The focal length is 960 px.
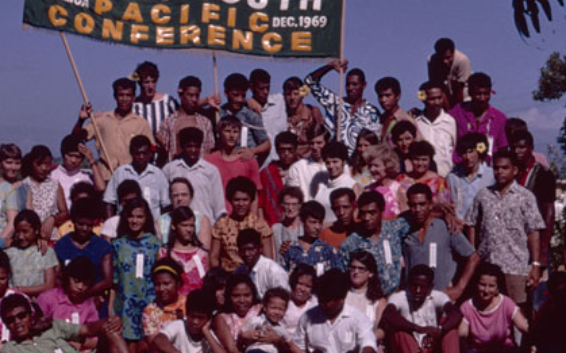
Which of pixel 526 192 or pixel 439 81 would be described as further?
pixel 439 81

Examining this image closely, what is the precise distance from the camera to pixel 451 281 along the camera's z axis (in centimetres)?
862

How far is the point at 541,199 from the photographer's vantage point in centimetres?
881

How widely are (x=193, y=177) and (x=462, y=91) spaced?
313 centimetres

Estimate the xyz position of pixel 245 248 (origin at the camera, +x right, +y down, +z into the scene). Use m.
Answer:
(-0.32, 0.60, 8.09)

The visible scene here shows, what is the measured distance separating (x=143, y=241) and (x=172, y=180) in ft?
2.43

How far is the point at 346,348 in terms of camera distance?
768cm

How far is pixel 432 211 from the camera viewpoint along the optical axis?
336 inches

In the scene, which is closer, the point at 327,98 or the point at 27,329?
the point at 27,329

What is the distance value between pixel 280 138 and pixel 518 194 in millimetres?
2349

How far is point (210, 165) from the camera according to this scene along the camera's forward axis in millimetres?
9072

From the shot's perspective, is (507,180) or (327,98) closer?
(507,180)

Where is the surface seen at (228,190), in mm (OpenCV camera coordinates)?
(-481, 120, 8570)

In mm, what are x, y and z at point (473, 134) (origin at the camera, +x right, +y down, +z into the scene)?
(1760, -387, 8866)

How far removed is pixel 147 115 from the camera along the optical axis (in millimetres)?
10040

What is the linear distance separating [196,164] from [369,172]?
1.64m

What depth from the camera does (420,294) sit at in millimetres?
8185

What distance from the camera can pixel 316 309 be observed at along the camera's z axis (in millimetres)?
7854

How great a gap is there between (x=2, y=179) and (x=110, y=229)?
1.32 metres

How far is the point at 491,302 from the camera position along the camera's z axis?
829cm

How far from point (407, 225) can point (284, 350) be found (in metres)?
1.70
